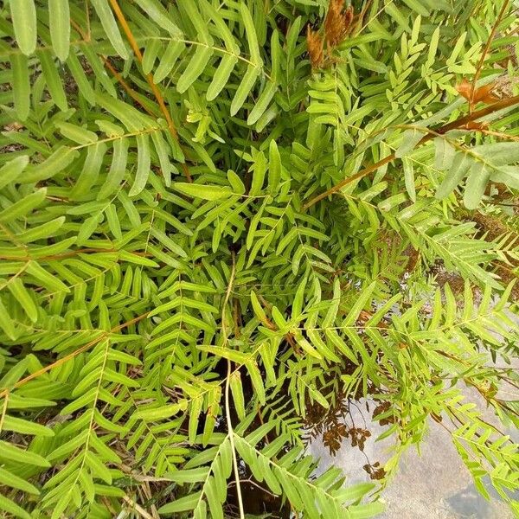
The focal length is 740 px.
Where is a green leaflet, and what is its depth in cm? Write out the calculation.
Pixel: (21, 85)
Opposite edges: (18, 54), (23, 120)
Size in the image = √((23 - 18)² + (120 - 54)²) = 66 px
Physical size ≈ 5.7 cm
Distance from the camera = focal length × physical size / size in the image = 740 × 5.7 / 66 = 63.9 cm
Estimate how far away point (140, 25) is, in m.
0.680
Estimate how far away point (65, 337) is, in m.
0.762
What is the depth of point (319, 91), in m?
0.767
